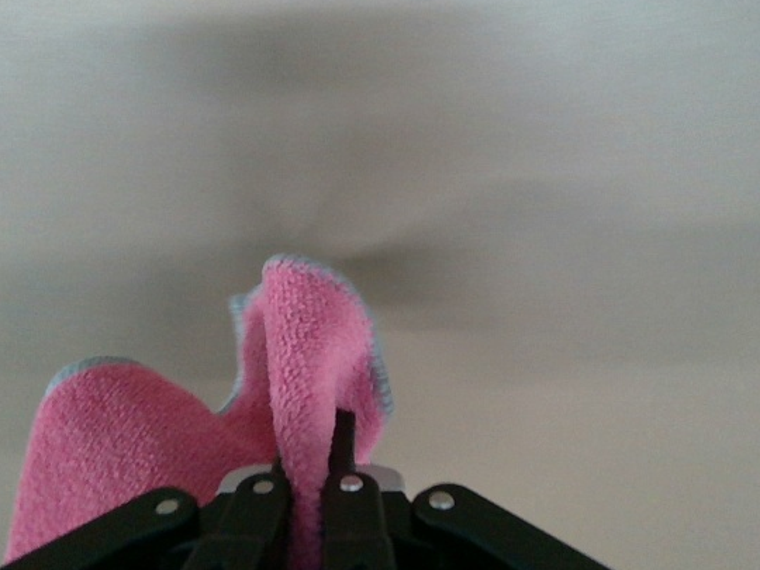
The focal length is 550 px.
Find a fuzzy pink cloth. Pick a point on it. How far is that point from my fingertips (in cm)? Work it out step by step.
Where the fingertips would meet: at (322, 438), depth ≈ 16.4 cm
Fuzzy pink cloth: at (118, 431), depth ≈ 15.1 cm
Forward = object depth - fingertip depth = 15.1 - 16.4 = -1.3 cm
Right of the fingertips ≈ -5.6 cm
Down from the fingertips ≈ -0.6 cm
Straight-line distance = sqrt(forward^2 + right^2 + down^2) = sqrt((-1.3)^2 + (-5.6)^2 + (-0.6)^2) = 5.8 cm
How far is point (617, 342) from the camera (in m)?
0.26
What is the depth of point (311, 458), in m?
0.13
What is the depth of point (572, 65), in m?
0.21
